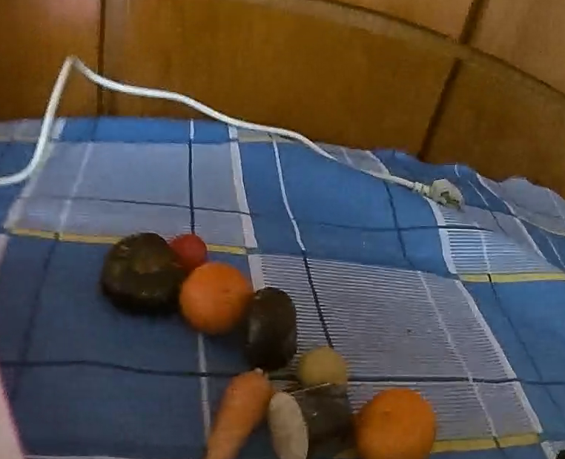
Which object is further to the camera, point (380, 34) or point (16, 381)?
point (380, 34)

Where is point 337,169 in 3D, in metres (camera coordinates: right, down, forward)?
(0.051, -0.057, 0.421)

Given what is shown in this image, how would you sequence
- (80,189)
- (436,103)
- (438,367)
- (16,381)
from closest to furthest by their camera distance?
(16,381), (438,367), (80,189), (436,103)

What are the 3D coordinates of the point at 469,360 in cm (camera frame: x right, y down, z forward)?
(13.1, 8.3, 28.7)

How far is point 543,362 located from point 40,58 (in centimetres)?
55.4

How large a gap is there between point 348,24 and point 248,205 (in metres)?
0.26

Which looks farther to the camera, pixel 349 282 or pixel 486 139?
pixel 486 139

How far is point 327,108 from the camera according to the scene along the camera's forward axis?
1.728ft

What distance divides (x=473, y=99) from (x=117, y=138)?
0.43 m

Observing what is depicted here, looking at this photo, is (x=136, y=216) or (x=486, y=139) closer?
(x=136, y=216)

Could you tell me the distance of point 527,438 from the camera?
0.24 meters

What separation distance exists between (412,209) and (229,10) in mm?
273

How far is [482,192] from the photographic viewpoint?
1.795 ft

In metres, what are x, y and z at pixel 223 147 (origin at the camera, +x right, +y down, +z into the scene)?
(-0.054, -0.080, 0.433)

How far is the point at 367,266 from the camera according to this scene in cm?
34.3

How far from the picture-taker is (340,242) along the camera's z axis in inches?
14.19

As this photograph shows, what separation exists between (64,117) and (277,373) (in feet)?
1.28

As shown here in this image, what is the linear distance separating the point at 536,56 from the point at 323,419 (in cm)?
56.5

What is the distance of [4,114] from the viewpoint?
1.443 ft

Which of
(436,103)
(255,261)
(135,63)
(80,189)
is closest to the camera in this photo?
(255,261)

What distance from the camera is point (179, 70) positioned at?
0.47 meters

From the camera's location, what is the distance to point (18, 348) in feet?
0.67

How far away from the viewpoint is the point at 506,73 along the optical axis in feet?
1.73
